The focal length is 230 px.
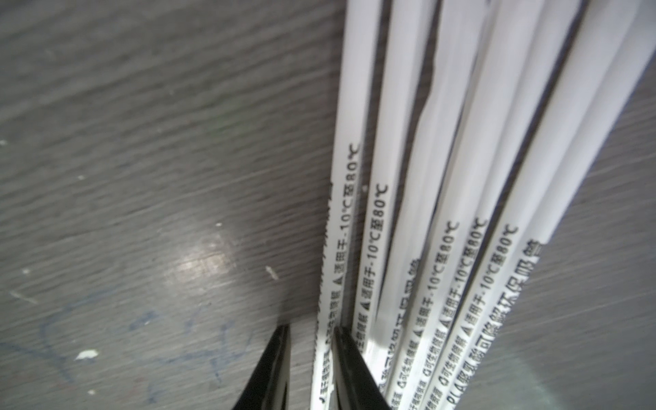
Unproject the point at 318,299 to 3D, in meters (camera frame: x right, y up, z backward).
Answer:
(0.000, -0.033, -0.087)

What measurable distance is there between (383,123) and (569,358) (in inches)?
6.13

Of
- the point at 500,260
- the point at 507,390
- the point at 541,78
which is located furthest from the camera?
the point at 507,390

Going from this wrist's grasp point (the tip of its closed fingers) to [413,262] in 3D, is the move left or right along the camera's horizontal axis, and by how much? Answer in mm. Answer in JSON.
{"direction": "right", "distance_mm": 31}

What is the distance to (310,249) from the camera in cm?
7.8

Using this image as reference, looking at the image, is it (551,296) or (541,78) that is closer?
(541,78)

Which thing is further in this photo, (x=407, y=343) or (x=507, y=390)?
(x=507, y=390)

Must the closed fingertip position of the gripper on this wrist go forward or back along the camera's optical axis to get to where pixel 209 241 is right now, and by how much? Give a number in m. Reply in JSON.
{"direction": "back", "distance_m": 0.021}

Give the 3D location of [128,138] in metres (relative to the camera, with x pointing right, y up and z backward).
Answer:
(-0.050, 0.017, -0.060)

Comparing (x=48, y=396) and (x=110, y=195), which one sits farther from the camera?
(x=48, y=396)

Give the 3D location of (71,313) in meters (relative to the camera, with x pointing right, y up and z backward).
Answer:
(-0.087, -0.035, -0.081)

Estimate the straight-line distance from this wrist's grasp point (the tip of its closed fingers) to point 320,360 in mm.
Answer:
10

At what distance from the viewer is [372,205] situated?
0.069 meters

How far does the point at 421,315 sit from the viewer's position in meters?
0.087

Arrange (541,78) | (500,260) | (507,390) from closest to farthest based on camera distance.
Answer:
1. (541,78)
2. (500,260)
3. (507,390)

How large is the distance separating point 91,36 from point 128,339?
0.306 feet

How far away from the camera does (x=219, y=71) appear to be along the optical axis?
5.6cm

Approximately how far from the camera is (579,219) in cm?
8.2

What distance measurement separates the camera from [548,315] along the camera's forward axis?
102mm

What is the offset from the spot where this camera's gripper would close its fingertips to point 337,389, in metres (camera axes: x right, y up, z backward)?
(0.006, -0.011, 0.013)

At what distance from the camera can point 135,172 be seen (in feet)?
0.208

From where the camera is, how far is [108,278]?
0.076 m

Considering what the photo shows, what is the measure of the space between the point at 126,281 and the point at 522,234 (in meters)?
0.132

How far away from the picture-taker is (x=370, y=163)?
6.5 cm

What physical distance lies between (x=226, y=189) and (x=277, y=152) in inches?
0.72

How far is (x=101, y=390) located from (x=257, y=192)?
0.364 ft

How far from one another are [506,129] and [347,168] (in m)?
0.044
